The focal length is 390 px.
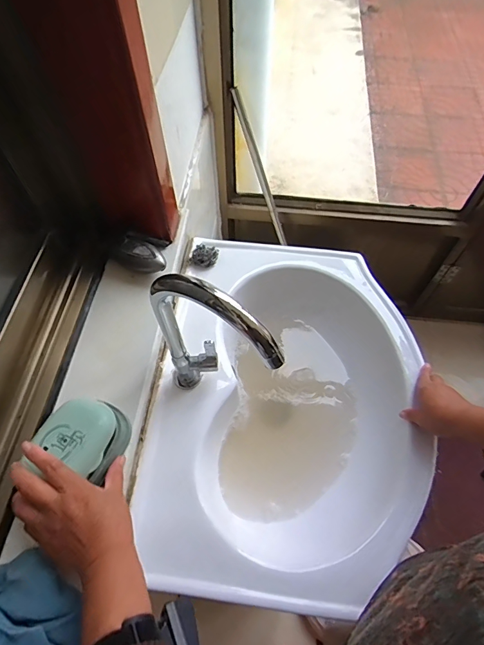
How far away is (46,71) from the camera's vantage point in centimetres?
44.0

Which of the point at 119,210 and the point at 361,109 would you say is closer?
the point at 119,210

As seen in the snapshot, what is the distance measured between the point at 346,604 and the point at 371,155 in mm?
2388

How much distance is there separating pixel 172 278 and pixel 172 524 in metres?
0.358

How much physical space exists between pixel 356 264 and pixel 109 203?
1.531 ft

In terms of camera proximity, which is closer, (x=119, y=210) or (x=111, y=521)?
(x=111, y=521)

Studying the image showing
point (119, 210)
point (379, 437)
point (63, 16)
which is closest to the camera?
point (63, 16)

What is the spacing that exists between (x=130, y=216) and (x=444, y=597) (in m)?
0.595

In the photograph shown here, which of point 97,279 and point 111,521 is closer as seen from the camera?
point 111,521

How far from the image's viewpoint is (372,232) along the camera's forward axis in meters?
1.201

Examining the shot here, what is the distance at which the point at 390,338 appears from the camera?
72.1cm

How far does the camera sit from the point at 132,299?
0.623 metres

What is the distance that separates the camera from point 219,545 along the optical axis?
1.763 feet

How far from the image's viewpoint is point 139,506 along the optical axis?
550 mm

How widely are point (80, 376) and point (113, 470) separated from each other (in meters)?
0.155

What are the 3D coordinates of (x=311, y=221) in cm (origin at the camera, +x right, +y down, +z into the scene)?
(21.3, -30.9, 118.9)

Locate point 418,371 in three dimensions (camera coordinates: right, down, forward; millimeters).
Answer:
(300, 84, 662)

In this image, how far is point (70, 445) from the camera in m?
0.448

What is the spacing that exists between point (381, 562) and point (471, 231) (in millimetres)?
986

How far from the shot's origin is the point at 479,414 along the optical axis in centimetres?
50.5

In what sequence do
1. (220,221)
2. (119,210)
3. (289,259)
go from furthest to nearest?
(220,221)
(289,259)
(119,210)

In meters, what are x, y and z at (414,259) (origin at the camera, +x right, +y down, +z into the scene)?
(0.558, -0.205, 1.261)

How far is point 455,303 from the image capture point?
1412 millimetres
